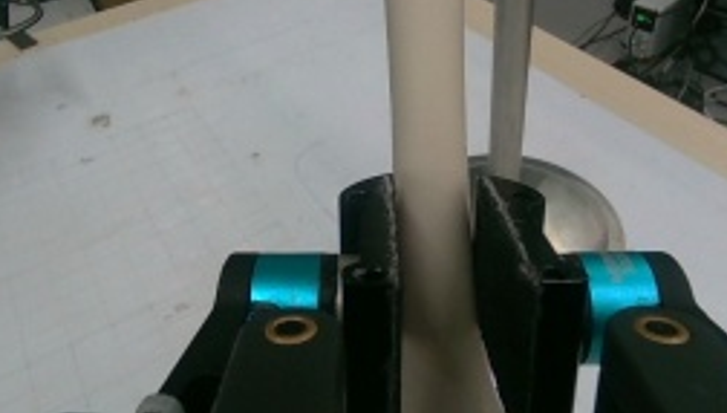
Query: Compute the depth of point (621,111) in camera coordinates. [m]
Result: 0.505 m
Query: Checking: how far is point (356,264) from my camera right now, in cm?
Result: 8.0 cm
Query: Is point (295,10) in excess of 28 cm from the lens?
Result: yes
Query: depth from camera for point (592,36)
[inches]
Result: 70.9 in
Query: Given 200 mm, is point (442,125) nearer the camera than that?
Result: yes
